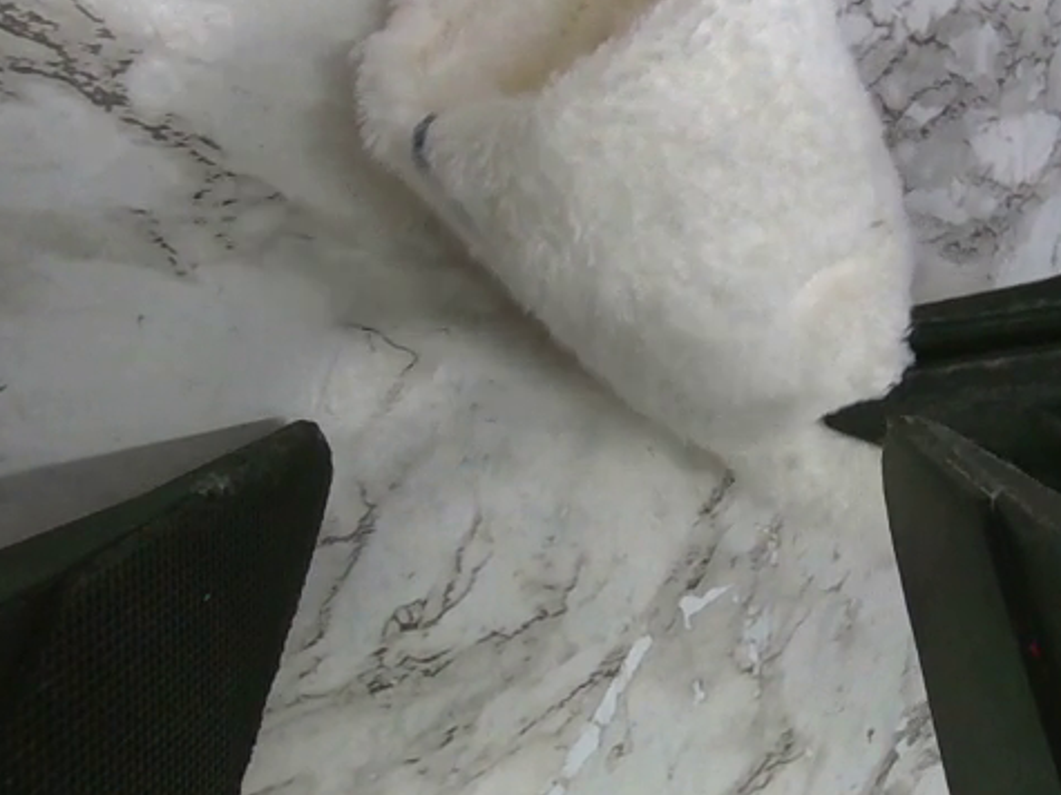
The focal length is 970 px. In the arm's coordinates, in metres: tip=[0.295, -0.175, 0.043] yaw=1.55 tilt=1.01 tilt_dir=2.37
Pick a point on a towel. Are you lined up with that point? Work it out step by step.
Towel: pixel (615, 108)
Spot straight below the gripper: (458, 397)
Gap right in the image ~ -0.012 m, ignoring height (the point only appears right of the landing spot because of the viewpoint)
Gap up in the image ~ 0.050 m
Image right, in the arm's axes = (cos(yaw), sin(yaw)) = (cos(1.55), sin(1.55)) = (0.021, 1.000)
Image up, in the arm's axes = (-sin(yaw), cos(yaw)) = (-1.000, 0.021)
Move = gap right * image right + gap up * image up = -0.012 * (0.021, 1.000) + 0.050 * (-1.000, 0.021) = (-0.050, -0.011) m
New position = tip + move = (0.295, -0.175) + (-0.050, -0.011) = (0.245, -0.186) m
Length of the move = sqrt((-0.050)**2 + (-0.011)**2) = 0.051 m
Lined up (within 0.02 m)? 0.051 >= 0.02, so no
